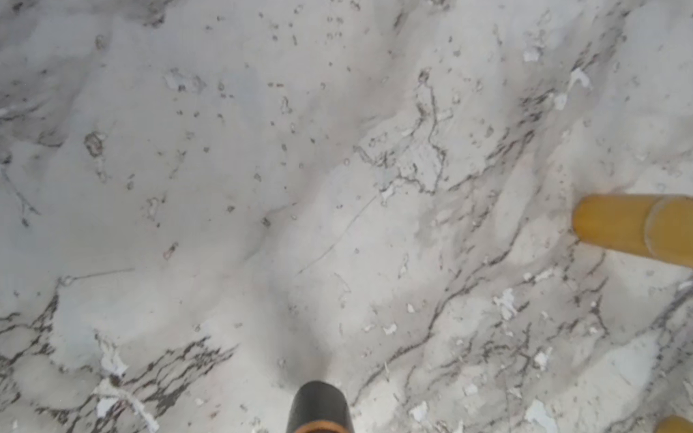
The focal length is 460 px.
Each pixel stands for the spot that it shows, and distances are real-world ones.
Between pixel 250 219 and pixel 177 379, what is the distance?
0.055 meters

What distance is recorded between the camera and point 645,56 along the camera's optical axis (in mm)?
175

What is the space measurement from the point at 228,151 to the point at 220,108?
1.3 centimetres

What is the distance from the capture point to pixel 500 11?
0.161m

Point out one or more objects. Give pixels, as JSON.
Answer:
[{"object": "black lipstick", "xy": [315, 407]}]

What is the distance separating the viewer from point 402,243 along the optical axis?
0.525 feet

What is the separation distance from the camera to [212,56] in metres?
0.141

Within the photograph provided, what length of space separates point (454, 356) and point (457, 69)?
0.309ft

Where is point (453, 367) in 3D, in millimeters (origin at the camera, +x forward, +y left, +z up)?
(168, -38, -51)

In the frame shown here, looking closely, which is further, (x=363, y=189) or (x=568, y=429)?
(x=568, y=429)

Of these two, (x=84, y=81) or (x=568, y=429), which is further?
(x=568, y=429)

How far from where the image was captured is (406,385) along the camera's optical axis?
6.48 inches

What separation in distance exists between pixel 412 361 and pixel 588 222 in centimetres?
7.6

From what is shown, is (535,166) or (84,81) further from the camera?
(535,166)

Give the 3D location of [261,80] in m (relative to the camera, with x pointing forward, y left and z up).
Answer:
(0.145, 0.027, 0.040)

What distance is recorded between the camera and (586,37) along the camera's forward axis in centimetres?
16.9

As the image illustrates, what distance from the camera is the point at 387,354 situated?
0.162 meters

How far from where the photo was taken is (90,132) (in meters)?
0.135
